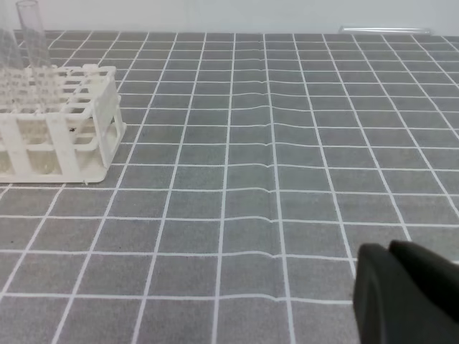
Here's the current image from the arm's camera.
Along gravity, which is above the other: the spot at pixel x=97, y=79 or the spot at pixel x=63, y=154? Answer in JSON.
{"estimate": "spot at pixel x=97, y=79"}
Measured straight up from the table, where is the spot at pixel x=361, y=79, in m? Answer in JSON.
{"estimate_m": 0.000}
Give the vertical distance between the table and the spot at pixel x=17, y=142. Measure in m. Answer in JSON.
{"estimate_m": 0.042}
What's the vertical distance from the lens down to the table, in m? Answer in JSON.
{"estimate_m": 0.230}
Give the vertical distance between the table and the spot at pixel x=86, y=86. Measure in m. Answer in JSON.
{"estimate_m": 0.065}
